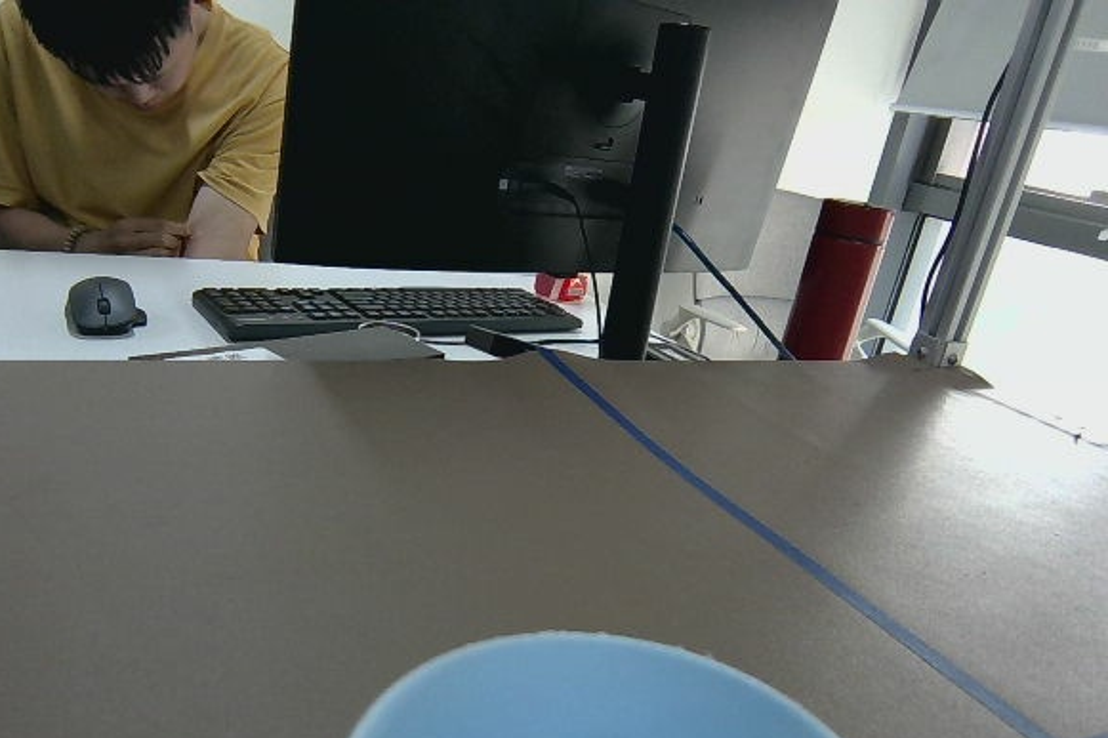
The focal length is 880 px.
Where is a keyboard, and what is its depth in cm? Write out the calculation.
Location: (386, 311)
Opposite edges: (203, 315), (573, 315)
Size in the image = 573 - 203 = 370 px
Real size ~ 43.5 cm
Depth = focal length * real size / size in the image = 880 * 43.5 / 370 = 103.5 cm
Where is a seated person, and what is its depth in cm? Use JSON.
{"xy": [124, 134], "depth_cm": 119.6}
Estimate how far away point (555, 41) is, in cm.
64.3
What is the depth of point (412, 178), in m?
0.636
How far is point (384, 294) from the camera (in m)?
1.034
